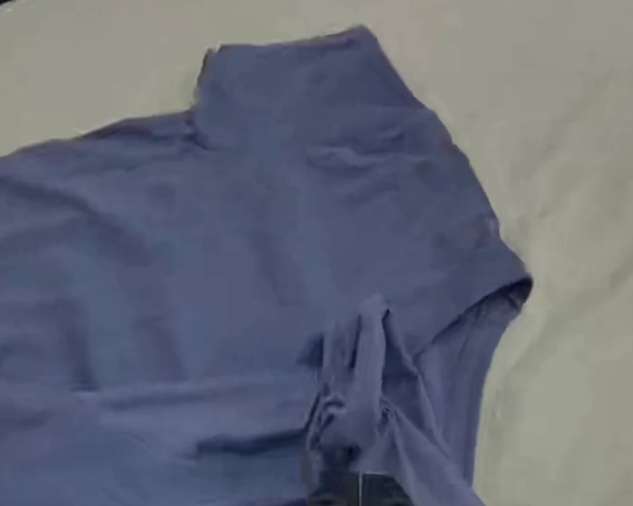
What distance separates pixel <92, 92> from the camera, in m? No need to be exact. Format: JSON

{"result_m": 0.46}

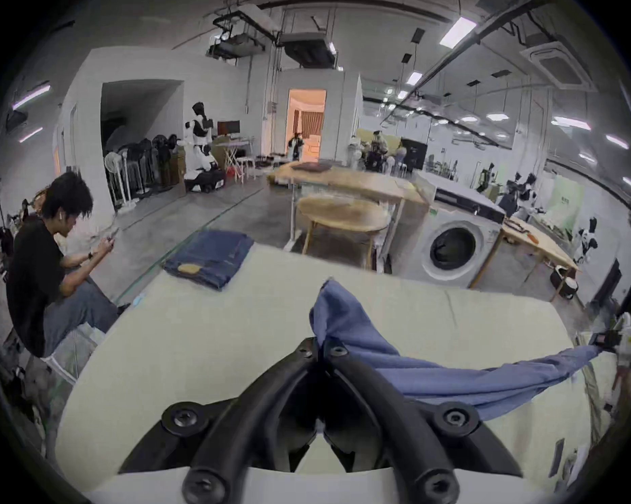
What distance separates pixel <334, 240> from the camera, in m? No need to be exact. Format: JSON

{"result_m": 1.87}

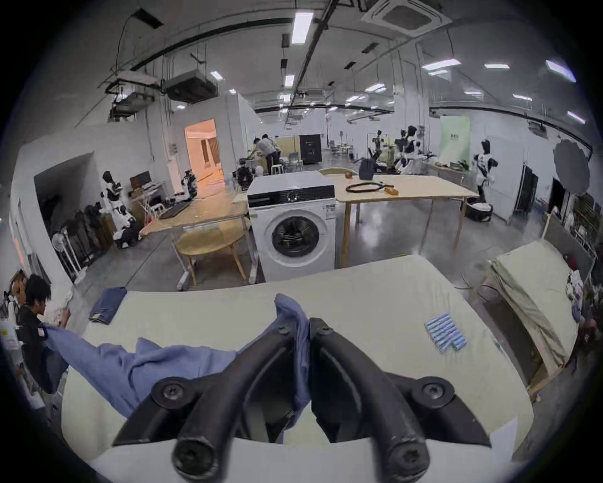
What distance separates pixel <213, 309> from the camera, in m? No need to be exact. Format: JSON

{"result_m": 0.68}

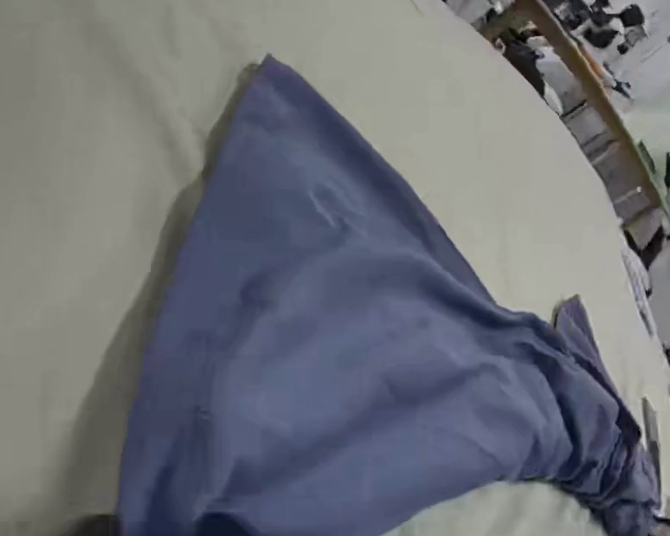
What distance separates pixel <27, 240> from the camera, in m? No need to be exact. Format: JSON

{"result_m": 0.13}

